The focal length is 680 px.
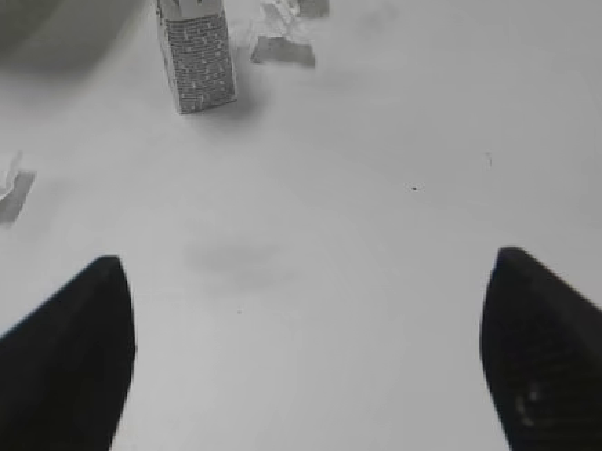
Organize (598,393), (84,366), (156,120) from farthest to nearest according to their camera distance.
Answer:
1. (156,120)
2. (84,366)
3. (598,393)

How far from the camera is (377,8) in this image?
494 millimetres

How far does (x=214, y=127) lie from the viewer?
0.43m

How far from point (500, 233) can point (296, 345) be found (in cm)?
13.4

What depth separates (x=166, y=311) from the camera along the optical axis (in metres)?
0.37

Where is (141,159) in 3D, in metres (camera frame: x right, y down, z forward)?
(-0.099, -0.041, 0.423)

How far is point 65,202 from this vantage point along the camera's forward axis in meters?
0.41

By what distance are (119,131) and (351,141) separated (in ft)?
0.49

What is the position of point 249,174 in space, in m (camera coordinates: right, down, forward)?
(-0.032, -0.031, 0.415)

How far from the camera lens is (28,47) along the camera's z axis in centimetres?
47.8

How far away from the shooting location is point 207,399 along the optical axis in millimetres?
343

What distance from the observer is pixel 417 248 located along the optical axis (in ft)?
1.26

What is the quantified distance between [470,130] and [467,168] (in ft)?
0.10

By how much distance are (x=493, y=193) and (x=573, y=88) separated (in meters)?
0.11

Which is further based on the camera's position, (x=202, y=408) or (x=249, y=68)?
(x=249, y=68)

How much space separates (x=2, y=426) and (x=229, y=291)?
0.30m

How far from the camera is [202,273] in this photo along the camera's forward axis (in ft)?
1.25

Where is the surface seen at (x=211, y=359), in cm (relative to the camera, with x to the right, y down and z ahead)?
(-4.5, 6.8, 35.4)

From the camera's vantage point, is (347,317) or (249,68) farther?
(249,68)

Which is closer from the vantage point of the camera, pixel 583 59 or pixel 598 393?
pixel 598 393

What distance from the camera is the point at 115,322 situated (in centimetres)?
11.3

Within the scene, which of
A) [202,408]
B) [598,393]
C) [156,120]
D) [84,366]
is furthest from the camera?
[156,120]

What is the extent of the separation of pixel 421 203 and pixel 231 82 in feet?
0.47
